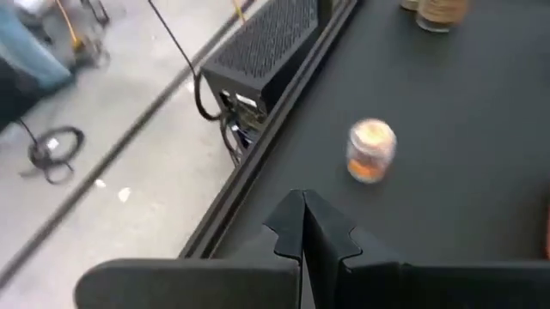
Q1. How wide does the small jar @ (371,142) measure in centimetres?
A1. Approx. 4 centimetres

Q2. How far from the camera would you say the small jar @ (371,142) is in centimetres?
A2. Approx. 25 centimetres

